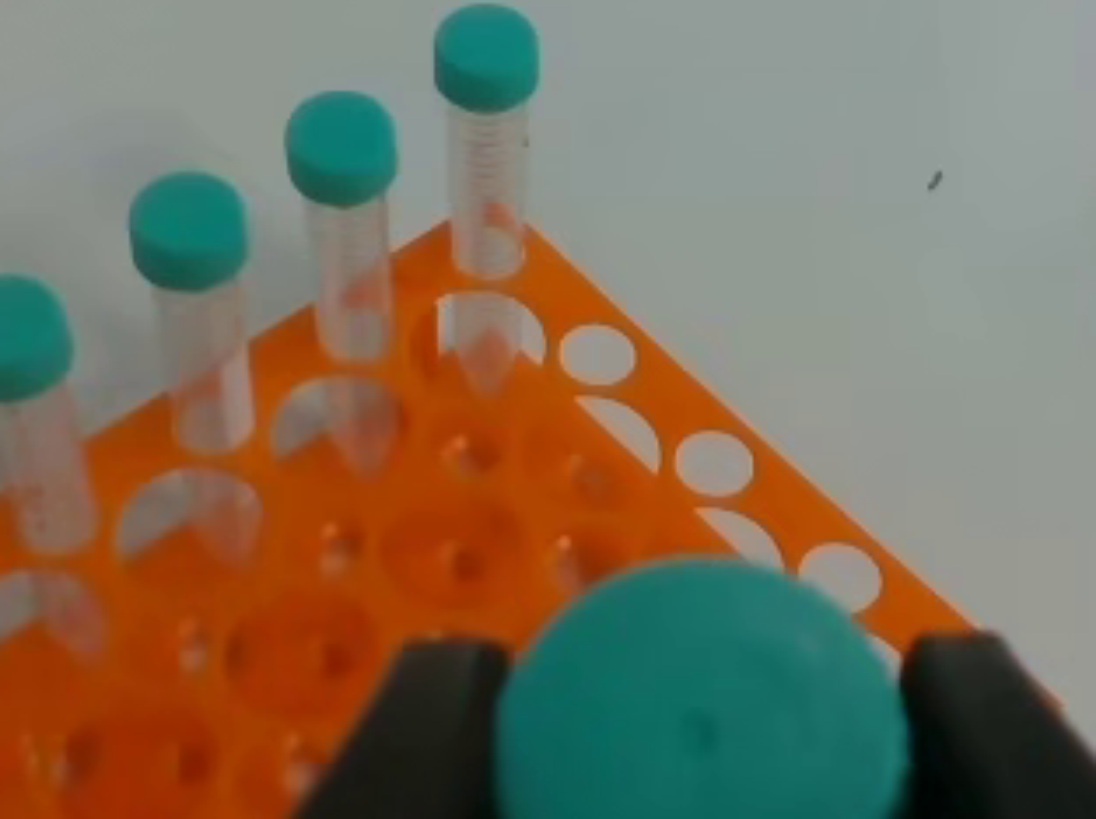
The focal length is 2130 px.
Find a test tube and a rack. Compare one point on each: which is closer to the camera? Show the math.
Test tube: pixel (705, 789), depth: about 10.0 cm
Rack: pixel (295, 659), depth: about 40.0 cm
Comparison: 10.0 < 40.0
Closer: test tube
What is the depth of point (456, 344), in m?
0.451
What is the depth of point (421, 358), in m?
0.449
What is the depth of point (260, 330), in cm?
47.0
